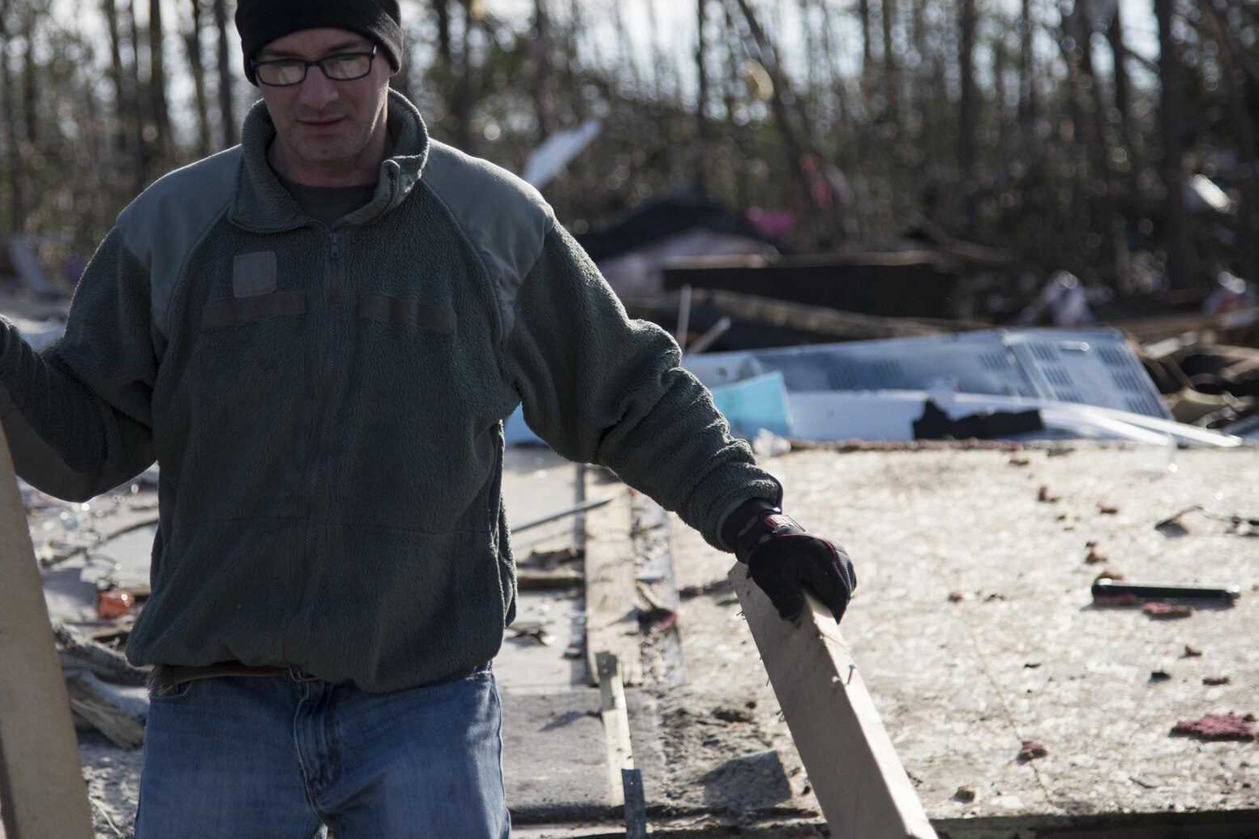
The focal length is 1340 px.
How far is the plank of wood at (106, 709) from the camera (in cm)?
346.9
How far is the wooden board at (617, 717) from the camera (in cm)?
328.3
